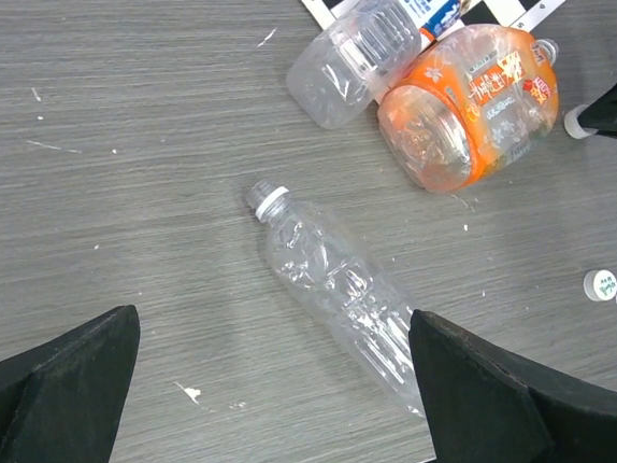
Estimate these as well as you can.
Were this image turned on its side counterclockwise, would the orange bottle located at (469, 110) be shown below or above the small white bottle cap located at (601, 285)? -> Below.
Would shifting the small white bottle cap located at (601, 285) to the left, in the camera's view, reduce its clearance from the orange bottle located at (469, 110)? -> Yes.
